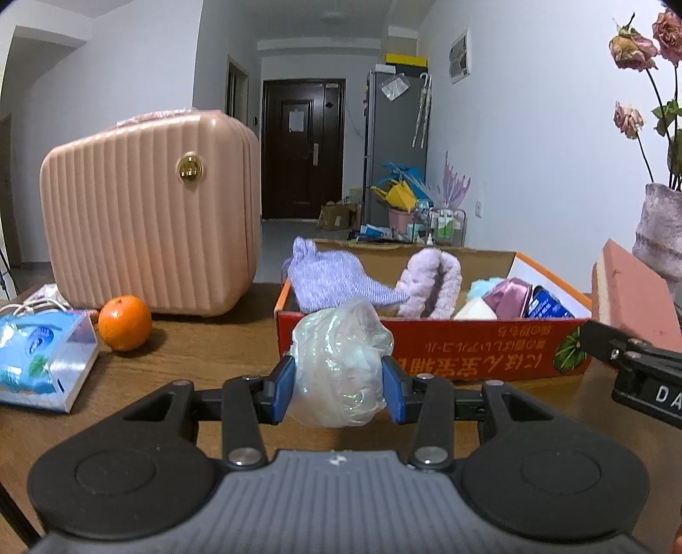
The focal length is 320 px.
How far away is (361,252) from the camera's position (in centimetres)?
45.1

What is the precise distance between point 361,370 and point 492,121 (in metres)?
1.738

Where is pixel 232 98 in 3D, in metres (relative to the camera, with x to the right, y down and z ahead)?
(-1.243, -2.159, 3.091)

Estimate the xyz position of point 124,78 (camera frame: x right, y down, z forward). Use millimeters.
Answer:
(-1882, -1810, 1860)

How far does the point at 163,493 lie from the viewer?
42 mm

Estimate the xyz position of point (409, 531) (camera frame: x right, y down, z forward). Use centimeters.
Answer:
(1.1, 3.9, 3.9)

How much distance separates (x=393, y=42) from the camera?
2.781 meters

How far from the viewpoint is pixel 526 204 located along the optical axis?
1.160 metres

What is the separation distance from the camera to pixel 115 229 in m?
0.298

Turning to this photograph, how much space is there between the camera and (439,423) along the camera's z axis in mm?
73

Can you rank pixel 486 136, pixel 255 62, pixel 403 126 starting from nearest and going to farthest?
pixel 486 136
pixel 403 126
pixel 255 62

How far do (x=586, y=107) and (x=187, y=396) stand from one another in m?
1.209

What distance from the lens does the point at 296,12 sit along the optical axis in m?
2.583

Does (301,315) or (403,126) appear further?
(403,126)

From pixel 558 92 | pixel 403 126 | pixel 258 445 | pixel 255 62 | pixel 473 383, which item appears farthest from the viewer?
pixel 255 62

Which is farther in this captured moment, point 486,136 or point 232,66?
point 232,66

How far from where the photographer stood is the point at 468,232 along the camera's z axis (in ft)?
5.930

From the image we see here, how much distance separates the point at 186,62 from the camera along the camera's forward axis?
188.7 cm

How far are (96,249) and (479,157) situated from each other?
1839 mm

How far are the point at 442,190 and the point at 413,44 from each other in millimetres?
1994

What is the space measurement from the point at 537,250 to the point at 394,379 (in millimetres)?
1261

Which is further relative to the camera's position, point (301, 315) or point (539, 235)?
point (539, 235)

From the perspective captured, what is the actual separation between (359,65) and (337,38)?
20.87 inches
